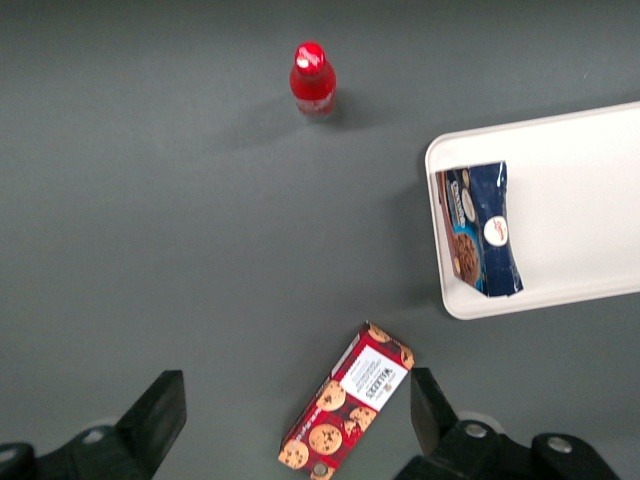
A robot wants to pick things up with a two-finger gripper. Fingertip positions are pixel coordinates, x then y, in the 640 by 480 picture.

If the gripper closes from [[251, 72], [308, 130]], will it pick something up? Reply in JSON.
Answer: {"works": false, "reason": "misses"}

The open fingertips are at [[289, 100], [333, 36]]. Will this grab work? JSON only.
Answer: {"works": true}

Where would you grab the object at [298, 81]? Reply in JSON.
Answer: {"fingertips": [[284, 79], [340, 73]]}

